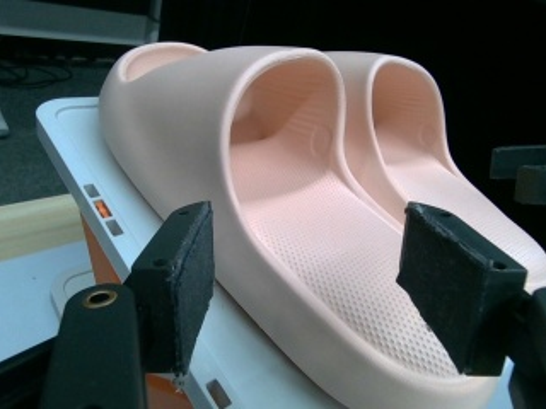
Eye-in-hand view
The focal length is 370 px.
<question>Assess if the spot at pixel <369, 164> is at a larger distance from the camera than the spot at pixel <246, 275>.</question>
<answer>yep</answer>
<question>Which one is deeper in the image, the spot at pixel <309, 169> or the spot at pixel <282, 234>?</question>
<answer>the spot at pixel <309, 169></answer>
<question>How far is the spot at pixel <7, 128> from me, looking through this camera, in metres?</question>
<answer>roughly 1.420 metres</answer>
